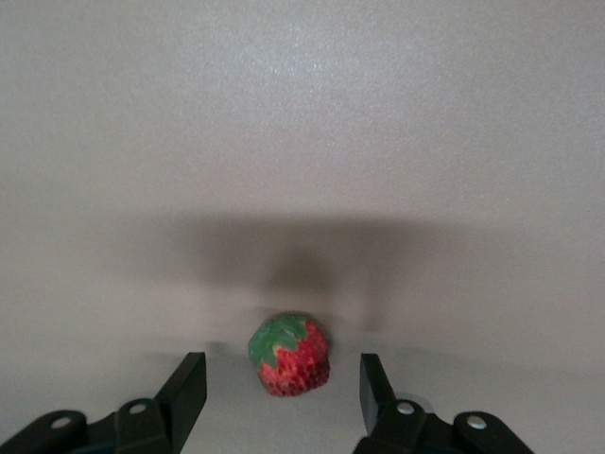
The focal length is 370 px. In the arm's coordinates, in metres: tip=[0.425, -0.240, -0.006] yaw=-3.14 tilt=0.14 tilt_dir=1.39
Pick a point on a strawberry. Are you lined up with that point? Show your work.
Strawberry: at (288, 345)
Spot straight below the gripper: (282, 369)
Gap right in the picture ~ 0.005 m
Gap up in the picture ~ 0.023 m
Picture right, in the arm's axes = (cos(yaw), sin(yaw)) = (cos(-3.14), sin(-3.14)) = (-1.000, -0.002)
Picture up, in the arm's axes = (-sin(yaw), cos(yaw)) = (0.002, -1.000)
Move = gap right * picture right + gap up * picture up = 0.005 * (-1.000, -0.002) + 0.023 * (0.002, -1.000) = (-0.005, -0.023) m
Target = tip + move = (0.425, -0.240) + (-0.005, -0.023) = (0.420, -0.263) m
Length of the move = sqrt((-0.005)**2 + (-0.023)**2) = 0.024 m
Lined up (within 0.02 m)? 0.024 >= 0.02, so no
